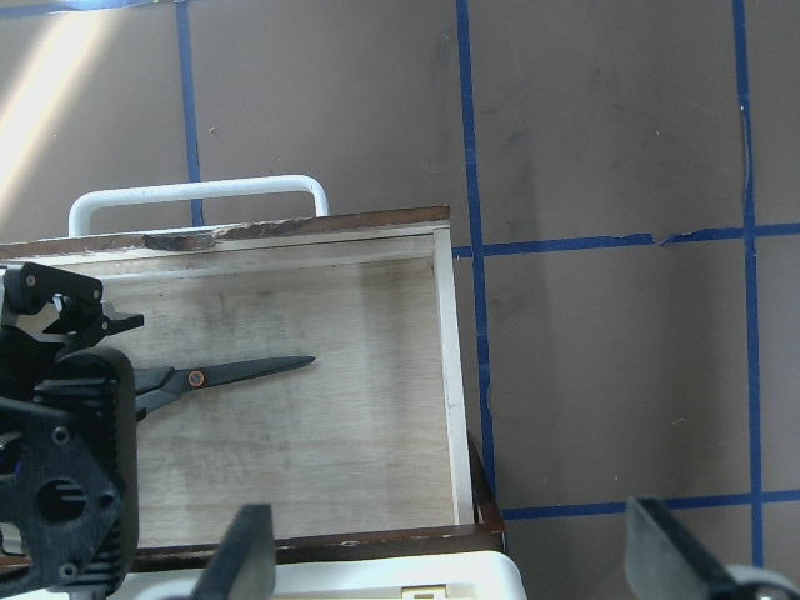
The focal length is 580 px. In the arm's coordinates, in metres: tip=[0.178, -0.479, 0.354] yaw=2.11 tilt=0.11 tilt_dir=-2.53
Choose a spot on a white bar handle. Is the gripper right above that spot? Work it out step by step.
White bar handle: at (93, 200)
Spot straight below the gripper: (427, 389)
Gap right in the picture ≈ -0.208 m
Gap up in the picture ≈ 0.128 m
Picture right, in the arm's axes = (cos(yaw), sin(yaw)) = (cos(2.11), sin(2.11)) = (-0.513, 0.858)
Picture up, in the arm's axes = (-sin(yaw), cos(yaw)) = (-0.858, -0.513)
Move = gap right × picture right + gap up × picture up = -0.208 × (-0.513, 0.858) + 0.128 × (-0.858, -0.513) = (-0.003, -0.244) m
Target = tip + move = (0.178, -0.479) + (-0.003, -0.244) = (0.175, -0.723) m
Length of the move = √((-0.003)² + (-0.244)²) = 0.244 m
Lined up (within 0.02 m)? 0.244 ≥ 0.02, so no
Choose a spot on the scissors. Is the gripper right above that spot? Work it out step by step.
Scissors: at (159, 386)
Spot straight below the gripper: (427, 389)
Gap right in the picture ≈ -0.179 m
Gap up in the picture ≈ 0.006 m
Picture right, in the arm's axes = (cos(yaw), sin(yaw)) = (cos(2.11), sin(2.11)) = (-0.513, 0.858)
Picture up, in the arm's axes = (-sin(yaw), cos(yaw)) = (-0.858, -0.513)
Move = gap right × picture right + gap up × picture up = -0.179 × (-0.513, 0.858) + 0.006 × (-0.858, -0.513) = (0.087, -0.157) m
Target = tip + move = (0.178, -0.479) + (0.087, -0.157) = (0.265, -0.636) m
Length of the move = √(0.087² + (-0.157)²) = 0.179 m
Lined up (within 0.02 m)? 0.179 ≥ 0.02, so no
